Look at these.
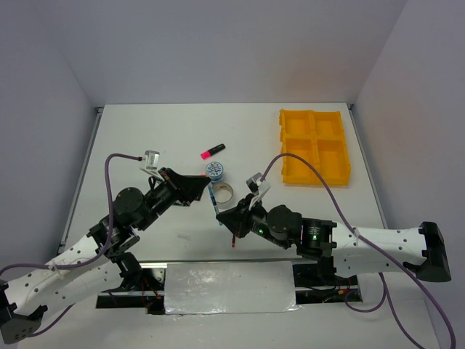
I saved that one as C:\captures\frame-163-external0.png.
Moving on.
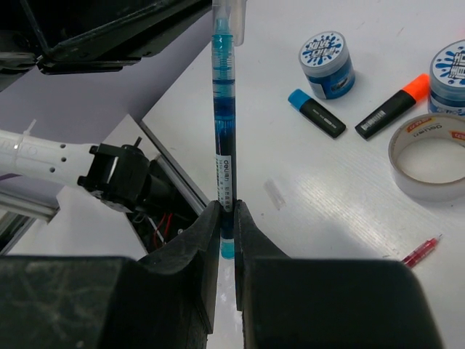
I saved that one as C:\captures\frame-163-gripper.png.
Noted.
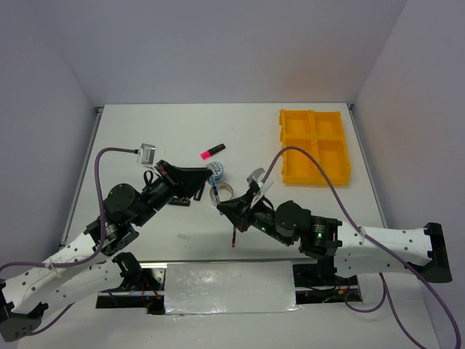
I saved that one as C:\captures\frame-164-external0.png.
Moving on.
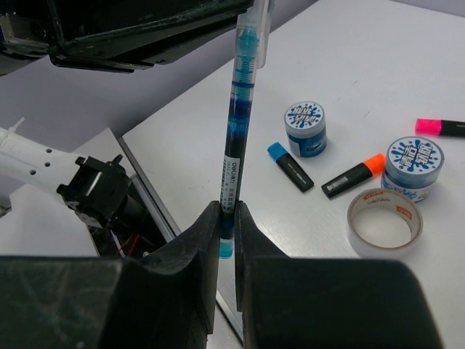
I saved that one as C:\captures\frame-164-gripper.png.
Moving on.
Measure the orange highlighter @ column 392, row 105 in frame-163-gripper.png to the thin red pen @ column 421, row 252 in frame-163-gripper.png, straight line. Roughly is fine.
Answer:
180mm
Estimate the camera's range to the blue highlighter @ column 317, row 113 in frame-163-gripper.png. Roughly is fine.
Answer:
407mm
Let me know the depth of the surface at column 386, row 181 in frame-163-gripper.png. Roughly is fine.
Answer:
338mm
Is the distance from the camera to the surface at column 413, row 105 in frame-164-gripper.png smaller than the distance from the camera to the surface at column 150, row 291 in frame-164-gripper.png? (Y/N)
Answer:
N
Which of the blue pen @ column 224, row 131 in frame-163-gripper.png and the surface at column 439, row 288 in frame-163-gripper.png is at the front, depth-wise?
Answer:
the blue pen @ column 224, row 131 in frame-163-gripper.png
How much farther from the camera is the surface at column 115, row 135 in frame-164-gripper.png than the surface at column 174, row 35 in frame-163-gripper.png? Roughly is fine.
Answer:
573mm
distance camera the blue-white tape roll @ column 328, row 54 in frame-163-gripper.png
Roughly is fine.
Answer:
371mm
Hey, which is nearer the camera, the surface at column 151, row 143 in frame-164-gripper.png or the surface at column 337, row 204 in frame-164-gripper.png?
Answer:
the surface at column 337, row 204 in frame-164-gripper.png
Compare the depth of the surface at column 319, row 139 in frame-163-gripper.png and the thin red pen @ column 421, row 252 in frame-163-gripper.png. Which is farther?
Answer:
the surface at column 319, row 139 in frame-163-gripper.png
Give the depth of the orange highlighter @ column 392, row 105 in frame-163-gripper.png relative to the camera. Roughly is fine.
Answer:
357mm
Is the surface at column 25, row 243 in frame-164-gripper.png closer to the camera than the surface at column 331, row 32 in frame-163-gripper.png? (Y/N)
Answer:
N
